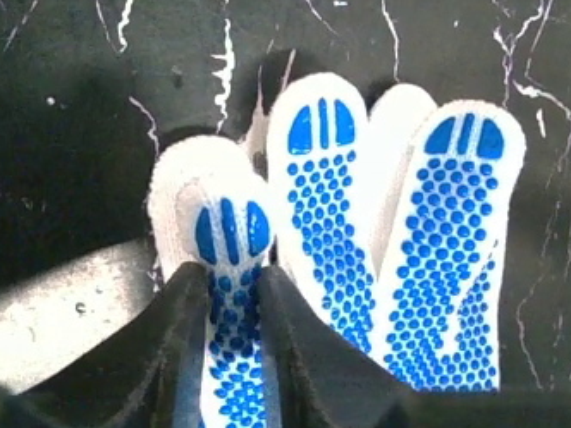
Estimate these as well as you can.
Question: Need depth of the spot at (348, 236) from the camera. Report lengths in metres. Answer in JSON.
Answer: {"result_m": 0.179}

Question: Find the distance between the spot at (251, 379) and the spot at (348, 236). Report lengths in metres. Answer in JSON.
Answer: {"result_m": 0.045}

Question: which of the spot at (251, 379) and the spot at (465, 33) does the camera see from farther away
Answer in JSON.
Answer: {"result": "spot at (465, 33)"}

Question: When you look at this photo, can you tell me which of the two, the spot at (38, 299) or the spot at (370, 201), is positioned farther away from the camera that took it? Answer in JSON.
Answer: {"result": "spot at (370, 201)"}

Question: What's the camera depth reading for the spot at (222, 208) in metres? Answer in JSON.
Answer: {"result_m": 0.146}

